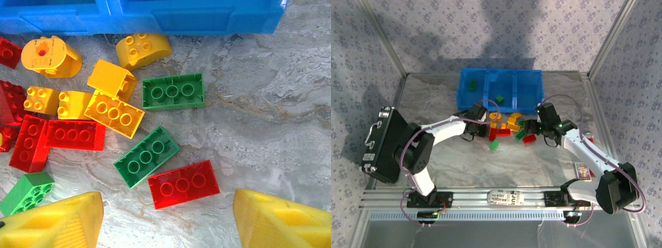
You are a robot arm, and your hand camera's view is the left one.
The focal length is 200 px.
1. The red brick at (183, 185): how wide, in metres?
Around 0.032 m across.
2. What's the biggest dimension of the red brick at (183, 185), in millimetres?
Around 63 mm, longest side.
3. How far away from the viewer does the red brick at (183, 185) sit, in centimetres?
Roughly 19.5 cm from the viewpoint.
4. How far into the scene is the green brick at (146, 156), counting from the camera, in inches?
About 8.3 in.
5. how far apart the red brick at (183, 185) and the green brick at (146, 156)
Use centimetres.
Around 4.8 cm.
